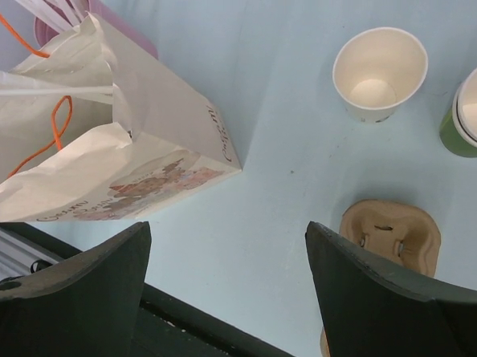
- Hey, is the lidless white cup at x=381, y=67 within 74 cm of your fingertips right now?
- Yes
